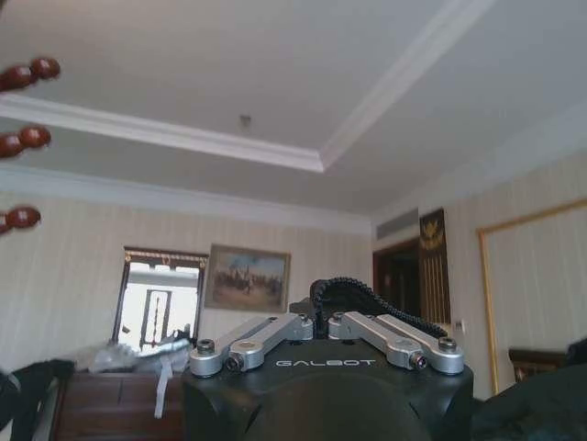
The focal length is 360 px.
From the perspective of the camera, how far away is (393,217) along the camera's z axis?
3708 millimetres

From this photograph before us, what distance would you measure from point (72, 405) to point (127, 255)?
3.981ft

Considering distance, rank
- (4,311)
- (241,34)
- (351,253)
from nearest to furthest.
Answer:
(241,34)
(4,311)
(351,253)

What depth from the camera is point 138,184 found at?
3359mm

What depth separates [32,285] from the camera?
2.972 m

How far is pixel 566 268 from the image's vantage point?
1971 millimetres

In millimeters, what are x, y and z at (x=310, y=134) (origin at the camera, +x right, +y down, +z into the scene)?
(107, -665, 2647)

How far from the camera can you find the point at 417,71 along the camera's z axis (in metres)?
1.810

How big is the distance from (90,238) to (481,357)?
10.720 ft

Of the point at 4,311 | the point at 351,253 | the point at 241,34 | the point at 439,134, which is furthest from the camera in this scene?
the point at 351,253

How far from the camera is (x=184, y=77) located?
2089mm

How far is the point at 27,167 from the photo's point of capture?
3079 millimetres

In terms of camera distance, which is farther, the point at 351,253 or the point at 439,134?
the point at 351,253

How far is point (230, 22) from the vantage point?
66.52 inches

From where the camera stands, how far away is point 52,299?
2.992 meters

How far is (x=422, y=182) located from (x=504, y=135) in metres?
0.851

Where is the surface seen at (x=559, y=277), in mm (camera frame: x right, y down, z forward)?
(1467, 286, 2003)

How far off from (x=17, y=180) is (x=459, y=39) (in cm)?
352.4

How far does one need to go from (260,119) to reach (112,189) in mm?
1737

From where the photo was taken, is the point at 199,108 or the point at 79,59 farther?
the point at 199,108

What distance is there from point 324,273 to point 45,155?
8.893 feet

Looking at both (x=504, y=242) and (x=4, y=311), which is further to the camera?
(x=4, y=311)

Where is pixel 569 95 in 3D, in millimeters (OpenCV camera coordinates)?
(1468, -701, 1931)
